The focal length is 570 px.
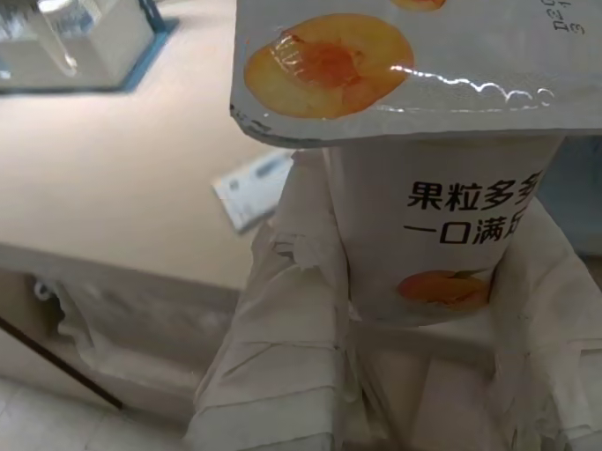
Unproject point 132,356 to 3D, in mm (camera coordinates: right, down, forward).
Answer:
(-346, 272, 1235)

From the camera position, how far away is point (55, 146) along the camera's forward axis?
89.7 cm

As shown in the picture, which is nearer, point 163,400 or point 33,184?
point 33,184

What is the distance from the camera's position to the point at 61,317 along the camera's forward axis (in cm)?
135.3

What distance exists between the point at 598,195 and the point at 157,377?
949mm

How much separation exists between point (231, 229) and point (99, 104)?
0.40m

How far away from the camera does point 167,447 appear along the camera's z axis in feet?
4.87

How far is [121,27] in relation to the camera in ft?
3.07

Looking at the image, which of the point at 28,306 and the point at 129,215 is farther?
the point at 28,306

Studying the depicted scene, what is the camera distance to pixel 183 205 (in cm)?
73.8

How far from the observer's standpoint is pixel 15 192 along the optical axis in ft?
2.80

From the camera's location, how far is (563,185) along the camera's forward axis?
1.746 ft

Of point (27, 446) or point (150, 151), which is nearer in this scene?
point (150, 151)

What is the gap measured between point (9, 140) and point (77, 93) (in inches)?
4.94

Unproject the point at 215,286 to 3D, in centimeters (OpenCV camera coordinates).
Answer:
(-9.3, 6.8, 64.8)

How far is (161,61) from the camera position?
0.97 m

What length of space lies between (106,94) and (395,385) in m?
0.64

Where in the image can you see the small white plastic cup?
[434, 237]
